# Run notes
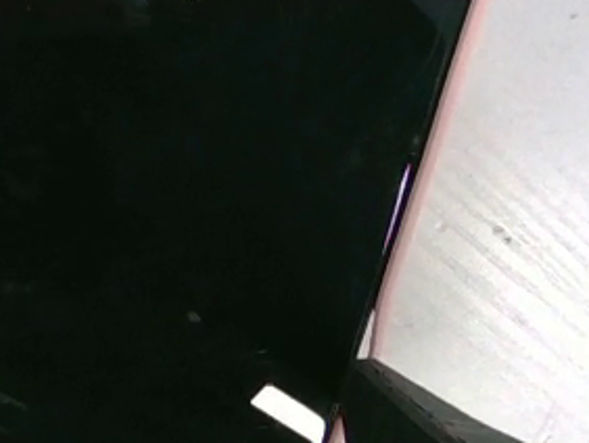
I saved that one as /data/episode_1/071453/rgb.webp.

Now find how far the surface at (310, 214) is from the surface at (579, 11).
5.7 centimeters
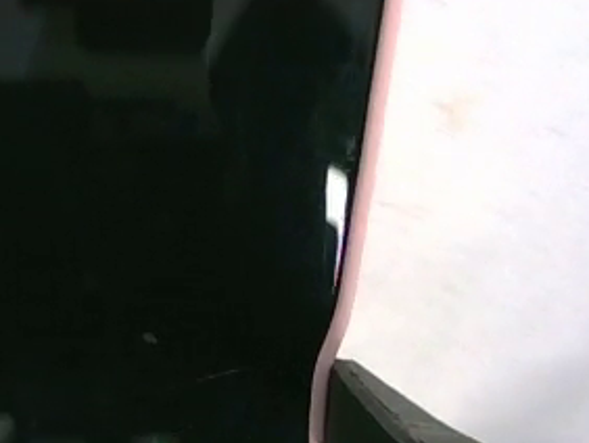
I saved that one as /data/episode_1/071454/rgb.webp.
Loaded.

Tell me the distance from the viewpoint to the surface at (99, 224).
13.2 centimeters
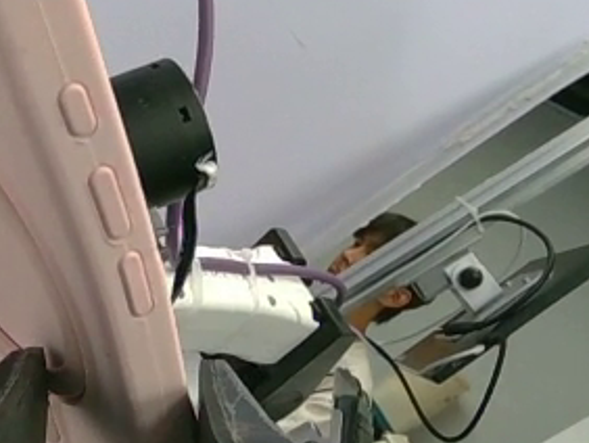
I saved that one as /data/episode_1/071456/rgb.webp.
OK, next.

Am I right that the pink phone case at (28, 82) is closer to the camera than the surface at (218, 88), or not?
yep
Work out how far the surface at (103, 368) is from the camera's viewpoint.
13.1 centimeters
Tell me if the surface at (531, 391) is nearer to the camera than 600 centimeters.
yep
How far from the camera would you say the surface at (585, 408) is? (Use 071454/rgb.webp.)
54.8 centimeters
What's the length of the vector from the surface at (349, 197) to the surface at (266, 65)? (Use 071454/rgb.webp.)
2.6 centimeters
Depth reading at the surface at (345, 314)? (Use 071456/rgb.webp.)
88.6 centimeters
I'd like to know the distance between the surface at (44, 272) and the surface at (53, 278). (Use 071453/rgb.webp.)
0.2 centimeters
